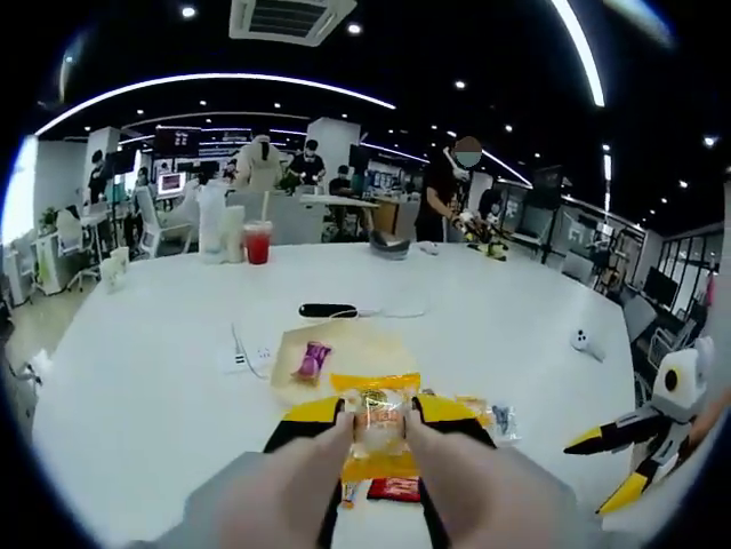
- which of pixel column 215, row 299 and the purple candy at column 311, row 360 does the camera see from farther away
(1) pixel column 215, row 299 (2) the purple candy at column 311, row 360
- 1
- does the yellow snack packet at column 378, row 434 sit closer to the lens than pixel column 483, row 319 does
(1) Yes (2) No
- 1
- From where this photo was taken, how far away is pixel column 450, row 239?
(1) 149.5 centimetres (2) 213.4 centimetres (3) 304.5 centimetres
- 1
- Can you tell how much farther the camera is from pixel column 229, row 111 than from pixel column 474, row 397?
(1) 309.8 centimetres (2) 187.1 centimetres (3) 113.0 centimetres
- 1
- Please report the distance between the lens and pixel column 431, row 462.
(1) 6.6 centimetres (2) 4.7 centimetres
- 1
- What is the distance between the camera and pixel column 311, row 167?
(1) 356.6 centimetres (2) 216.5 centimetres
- 1
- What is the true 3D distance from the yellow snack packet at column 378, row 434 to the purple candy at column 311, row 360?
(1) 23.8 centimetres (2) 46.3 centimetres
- 1
